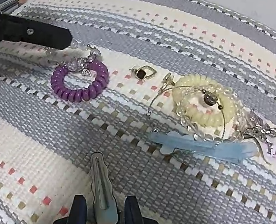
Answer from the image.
**Question:** How far is the spot at pixel x=13, y=197 from me, looking through this camera? (Unit: millimetres)
**Answer:** 117 mm

**Question:** Tell me the distance between the camera and the silver hair clip located at x=103, y=190. (Unit: millimetres)
**Answer:** 121 mm

**Question:** Less than 200 mm from the camera: is that where the spot at pixel x=182, y=180 is? Return a boolean.
**Answer:** true

